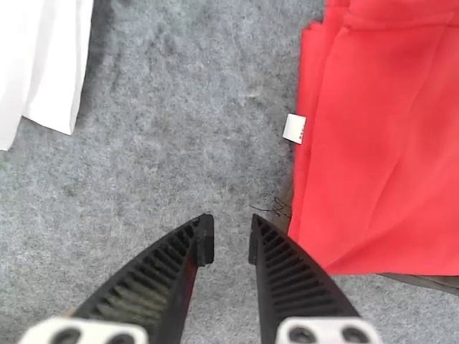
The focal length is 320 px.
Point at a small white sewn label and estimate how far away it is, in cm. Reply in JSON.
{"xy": [294, 130], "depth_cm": 18.2}
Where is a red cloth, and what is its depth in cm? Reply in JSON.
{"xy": [376, 166], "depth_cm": 17.0}
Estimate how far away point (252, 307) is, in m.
0.248
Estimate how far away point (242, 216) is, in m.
0.223
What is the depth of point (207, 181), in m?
0.214
